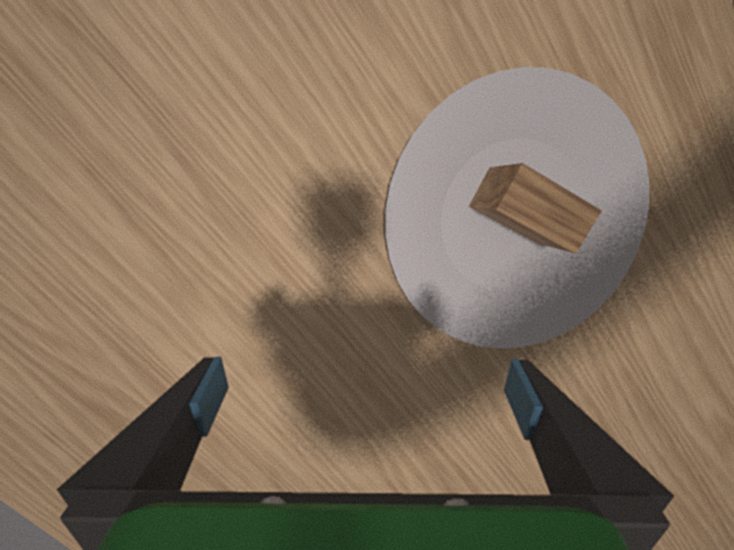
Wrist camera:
Q1. How much extra distance from the camera does pixel (288, 458) have compared with pixel (314, 202), in centimetres? Round it.
A1. 4cm

Q2. Work out how far the block seen at (535, 206) is from the camera's viewpoint. Answer in centimetres. Round it.
A2. 22cm

Q3. distance camera pixel (621, 437)
Answer in centimetres. Round it.
A3. 33cm

Q4. Quick one: depth of the plate seen at (486, 257), in centimetres? Round it.
A4. 27cm

Q5. I want to know how far pixel (594, 273) is from the camera. Answer in centimetres. Round it.
A5. 28cm

